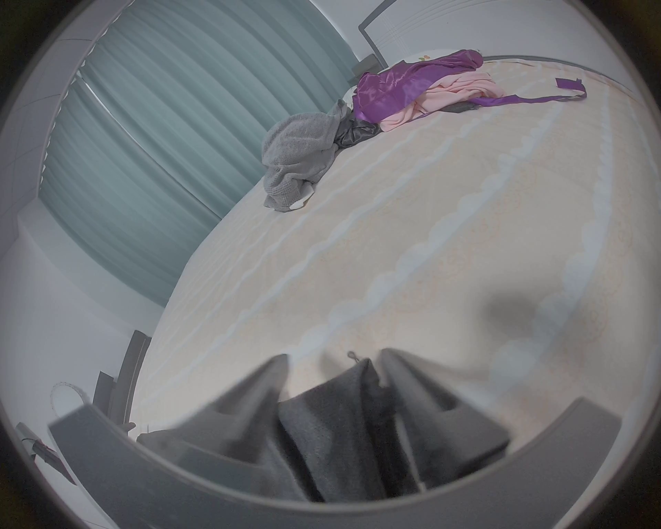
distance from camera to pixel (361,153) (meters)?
0.260 meters.
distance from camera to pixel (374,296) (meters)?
0.107 meters.
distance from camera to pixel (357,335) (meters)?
0.099 meters.
